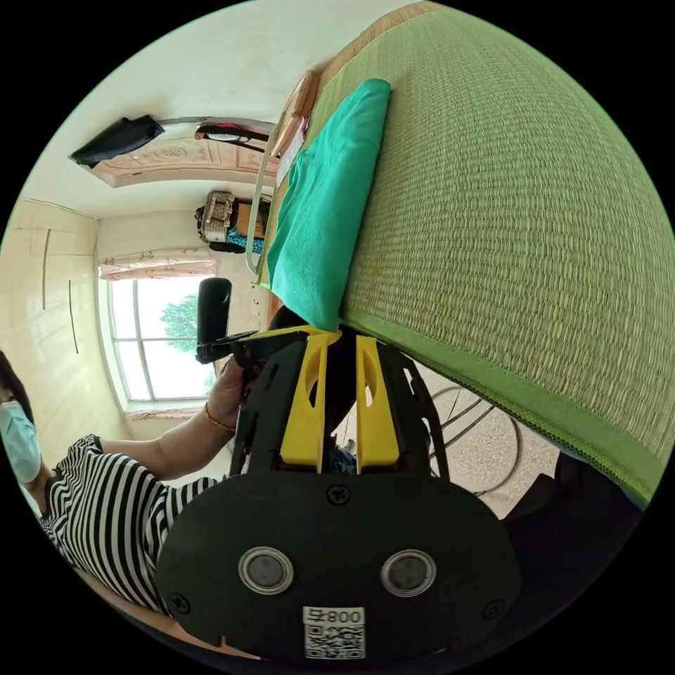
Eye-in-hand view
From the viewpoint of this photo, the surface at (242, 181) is 157.0 centimeters away.
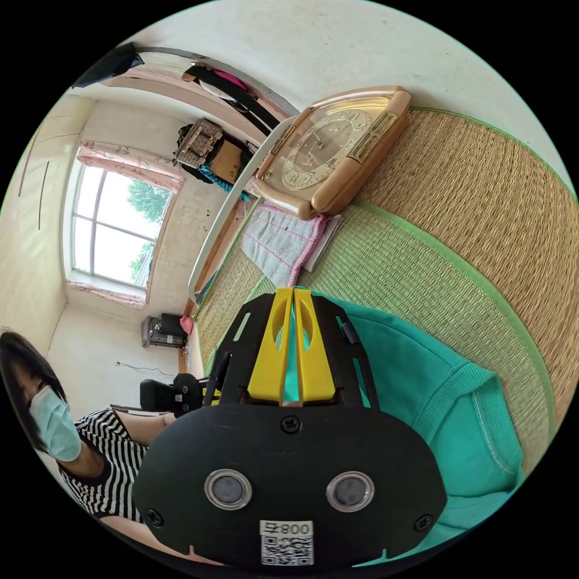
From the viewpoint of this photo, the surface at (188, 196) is 214.1 centimeters away.
